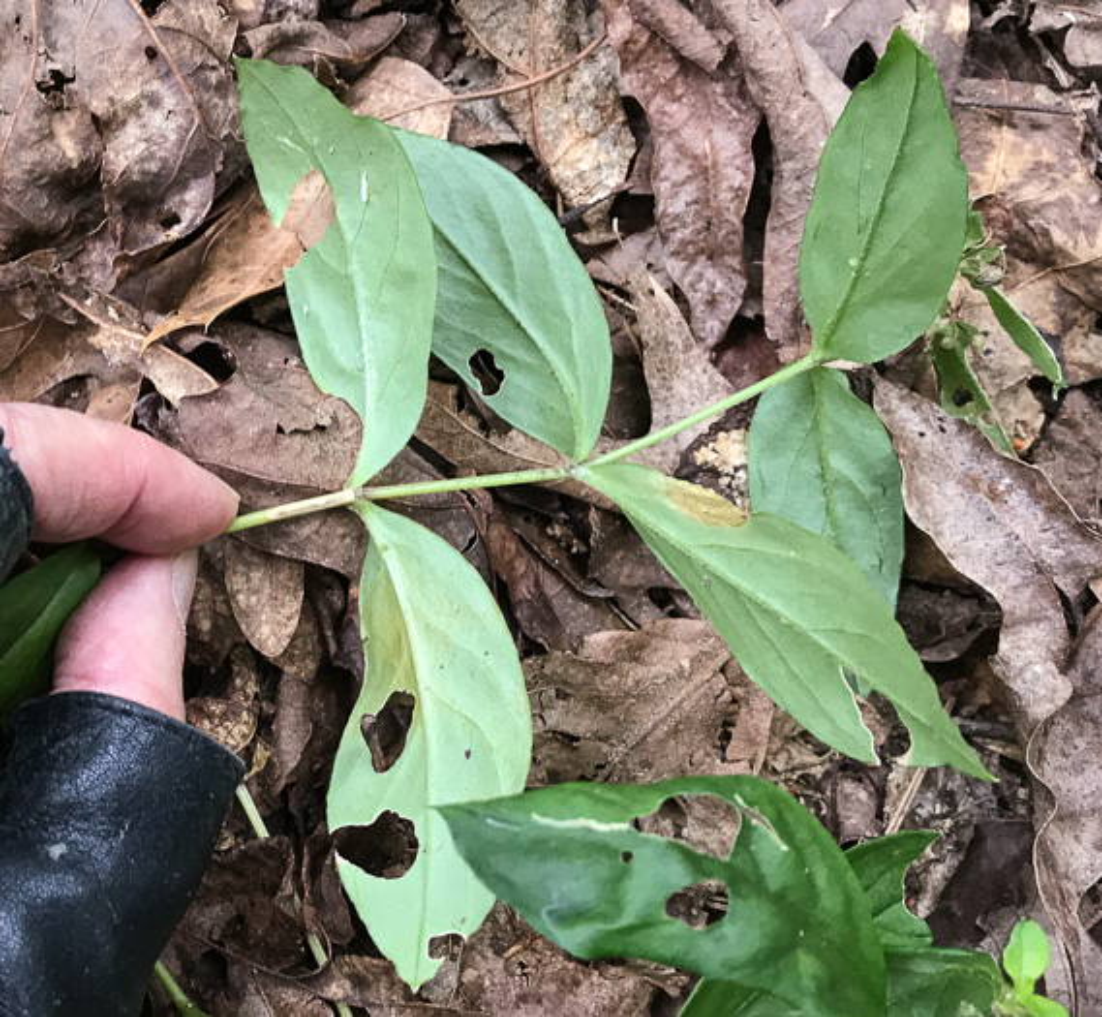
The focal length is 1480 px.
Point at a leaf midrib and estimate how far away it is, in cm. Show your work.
Position in the image: (874, 217)
Edge pixels: (827, 345), (917, 59)
Apparent size = sqrt((917 - 827)^2 + (345 - 59)^2) = 300 px
Actual size: about 4.3 cm
Distance from the camera = focal length * actual size / apparent size = 1480 * 4.3 / 300 = 21.2 cm
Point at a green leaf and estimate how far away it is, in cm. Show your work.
Position in the image: (440, 739)
Edge pixels: (421, 983), (432, 533)
Apparent size = sqrt((432 - 421)^2 + (983 - 533)^2) = 450 px
Actual size: about 6.3 cm
Distance from the camera = focal length * actual size / apparent size = 1480 * 6.3 / 450 = 20.7 cm
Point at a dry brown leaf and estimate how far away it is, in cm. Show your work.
Position in the image: (996, 541)
Edge pixels: (887, 382), (1070, 692)
Apparent size = sqrt((1070 - 887)^2 + (692 - 382)^2) = 360 px
Actual size: about 5.8 cm
Distance from the camera = focal length * actual size / apparent size = 1480 * 5.8 / 360 = 23.8 cm
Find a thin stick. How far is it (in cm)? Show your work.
Position in the image: (504, 88)
Edge pixels: (386, 123), (607, 37)
Apparent size = sqrt((607 - 386)^2 + (123 - 37)^2) = 237 px
Actual size: about 4.0 cm
Distance from the camera = focal length * actual size / apparent size = 1480 * 4.0 / 237 = 25.0 cm
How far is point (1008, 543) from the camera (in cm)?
23.7
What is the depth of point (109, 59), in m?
0.233
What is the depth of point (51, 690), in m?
0.209
